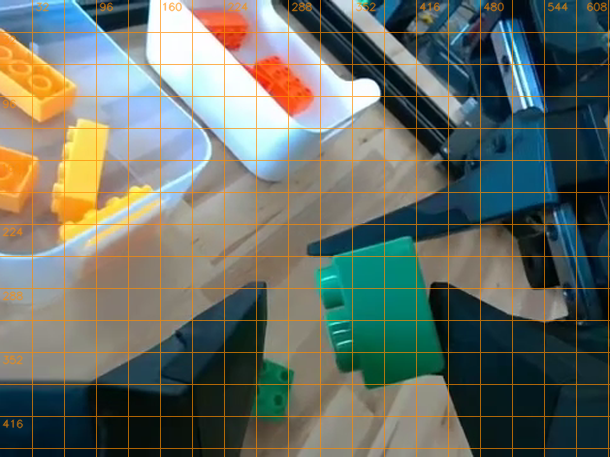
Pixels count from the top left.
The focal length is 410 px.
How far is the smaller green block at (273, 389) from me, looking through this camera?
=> The depth is 26.8 cm.
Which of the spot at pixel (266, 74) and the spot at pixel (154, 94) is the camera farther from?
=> That's the spot at pixel (266, 74).
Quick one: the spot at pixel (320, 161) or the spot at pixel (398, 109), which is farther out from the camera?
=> The spot at pixel (398, 109) is farther.
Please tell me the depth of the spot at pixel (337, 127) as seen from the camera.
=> Somewhere near 35.3 cm.
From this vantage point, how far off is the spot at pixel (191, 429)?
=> I'd estimate 5.8 cm.
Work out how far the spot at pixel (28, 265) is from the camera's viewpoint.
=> Its depth is about 19.3 cm.
